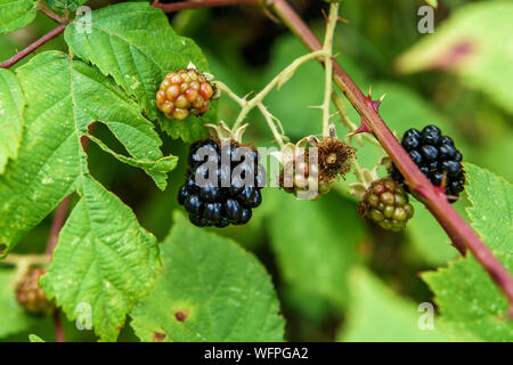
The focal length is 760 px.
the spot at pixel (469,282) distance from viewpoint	16.7 centimetres
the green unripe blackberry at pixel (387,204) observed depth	18.1 centimetres
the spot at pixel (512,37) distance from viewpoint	23.9 centimetres
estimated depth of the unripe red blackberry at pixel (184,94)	18.1 centimetres
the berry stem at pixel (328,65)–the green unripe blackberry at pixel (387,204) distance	3.8 centimetres
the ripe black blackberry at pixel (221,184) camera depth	17.9 centimetres
